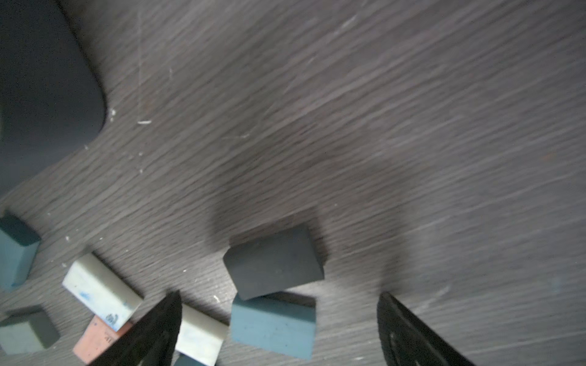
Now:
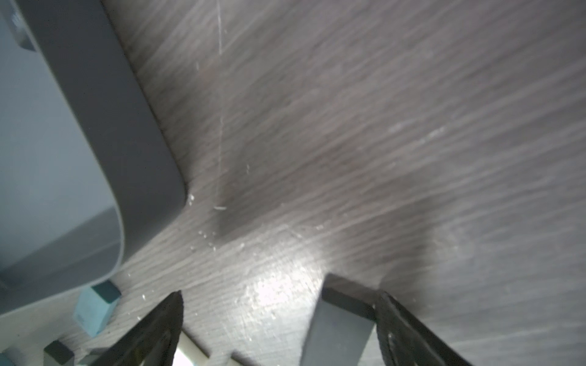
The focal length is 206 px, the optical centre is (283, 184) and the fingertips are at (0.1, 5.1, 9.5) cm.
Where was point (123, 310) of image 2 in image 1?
[45, 258]
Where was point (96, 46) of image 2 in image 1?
out of view
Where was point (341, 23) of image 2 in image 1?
out of view
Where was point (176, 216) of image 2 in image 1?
[96, 135]
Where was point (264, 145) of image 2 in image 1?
[186, 44]
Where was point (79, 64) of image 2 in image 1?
out of view
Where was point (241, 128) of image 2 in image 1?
[160, 25]
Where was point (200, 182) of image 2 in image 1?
[120, 93]
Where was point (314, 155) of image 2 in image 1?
[237, 53]
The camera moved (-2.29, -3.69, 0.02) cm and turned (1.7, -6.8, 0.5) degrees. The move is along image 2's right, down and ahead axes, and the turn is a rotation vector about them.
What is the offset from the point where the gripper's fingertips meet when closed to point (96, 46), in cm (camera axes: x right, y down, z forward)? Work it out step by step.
Match in image 1: out of view, so can't triangulate
Depth ≈ 8.7 cm
Right of the camera ≈ -7.9 cm
Down from the camera ≈ -5.5 cm
From the fingertips = (right, down, depth) − fingertips = (-7.9, -5.5, 8.7) − (0.1, 5.1, 9.5) = (-8.0, -10.6, -0.8) cm
Between the fingers? no
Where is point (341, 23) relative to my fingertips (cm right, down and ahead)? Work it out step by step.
Match in image 1: out of view, so can't triangulate
Depth ≈ 7.6 cm
Right of the camera ≈ 2.2 cm
Down from the camera ≈ -5.6 cm
From the fingertips = (right, down, depth) − fingertips = (2.2, -5.6, 7.6) − (0.1, 5.1, 9.5) = (2.1, -10.7, -1.9) cm
Between the fingers? no
